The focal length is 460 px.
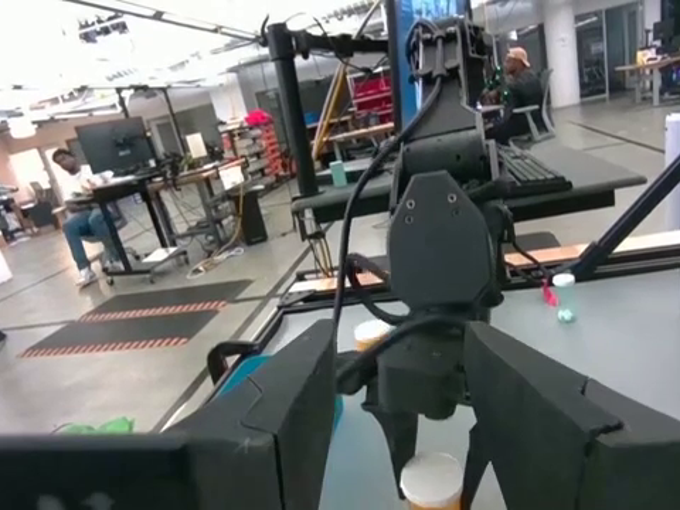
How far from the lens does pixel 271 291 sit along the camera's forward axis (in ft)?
11.085

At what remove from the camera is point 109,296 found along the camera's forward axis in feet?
13.589

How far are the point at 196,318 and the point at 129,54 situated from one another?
3236mm

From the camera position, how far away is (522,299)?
0.684 metres

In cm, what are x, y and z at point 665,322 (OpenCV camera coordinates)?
(40.2, 8.3, 54.4)

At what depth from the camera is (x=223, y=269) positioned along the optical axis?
13.550 ft

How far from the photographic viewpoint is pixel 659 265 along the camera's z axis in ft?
2.165

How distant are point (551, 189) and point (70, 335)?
3575 millimetres

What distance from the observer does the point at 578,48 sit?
4.738m

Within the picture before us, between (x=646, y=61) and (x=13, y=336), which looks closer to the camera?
(x=13, y=336)

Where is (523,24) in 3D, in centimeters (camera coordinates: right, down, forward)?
(190.3, -238.6, 466.1)

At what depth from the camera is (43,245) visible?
5.815m

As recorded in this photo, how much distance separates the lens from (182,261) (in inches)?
181.90

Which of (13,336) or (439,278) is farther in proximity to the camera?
(13,336)

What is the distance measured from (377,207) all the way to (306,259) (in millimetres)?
2831

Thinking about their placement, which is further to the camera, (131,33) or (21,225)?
(21,225)

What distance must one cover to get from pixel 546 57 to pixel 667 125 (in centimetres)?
382.5
